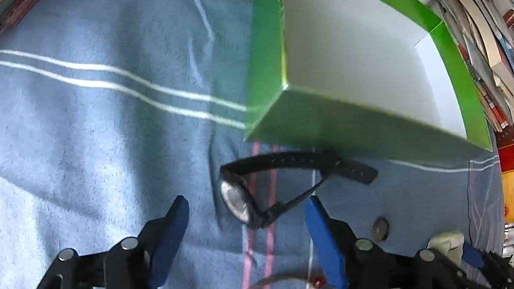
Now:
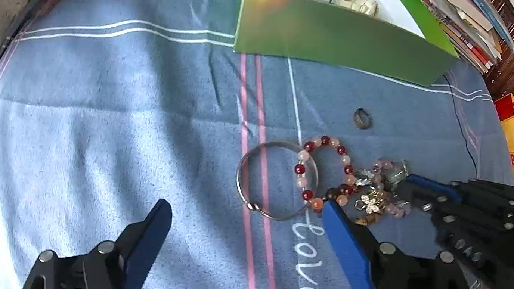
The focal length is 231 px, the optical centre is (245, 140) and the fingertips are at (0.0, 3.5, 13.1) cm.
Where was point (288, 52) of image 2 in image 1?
[312, 142]
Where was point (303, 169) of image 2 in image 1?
out of view
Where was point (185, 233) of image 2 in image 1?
out of view
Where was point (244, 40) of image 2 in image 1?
[261, 128]
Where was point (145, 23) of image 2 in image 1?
[122, 74]
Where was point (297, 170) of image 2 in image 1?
out of view
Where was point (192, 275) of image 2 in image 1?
out of view
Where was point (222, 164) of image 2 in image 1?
out of view
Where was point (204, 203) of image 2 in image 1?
out of view
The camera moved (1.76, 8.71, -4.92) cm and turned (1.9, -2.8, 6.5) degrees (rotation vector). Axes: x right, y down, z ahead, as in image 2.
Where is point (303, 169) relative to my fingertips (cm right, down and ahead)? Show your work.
Match in image 1: out of view, so can't triangulate
Depth by eye ~ 16.3 cm
Right of the camera = (x - centre x) * depth / focal length = (303 - 245) * 16.3 / 231 = 4.1 cm
Down from the camera = (y - centre y) * depth / focal length = (169 - 140) * 16.3 / 231 = 2.0 cm
Offset = (right, down, depth) - fingertips = (4.1, 2.0, 16.3) - (0.0, 3.5, 13.1) = (4.1, -1.5, 3.2) cm
Would closing now pinch that exact spot? no
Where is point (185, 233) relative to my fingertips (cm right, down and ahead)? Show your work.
Match in image 1: out of view, so can't triangulate
Depth by eye ~ 14.3 cm
Right of the camera ~ -4.0 cm
Down from the camera ~ 6.2 cm
Offset = (right, down, depth) - fingertips = (-4.0, 6.2, 14.3) - (0.0, 3.5, 13.1) = (-4.0, 2.7, 1.2) cm
Would closing now pinch that exact spot? no
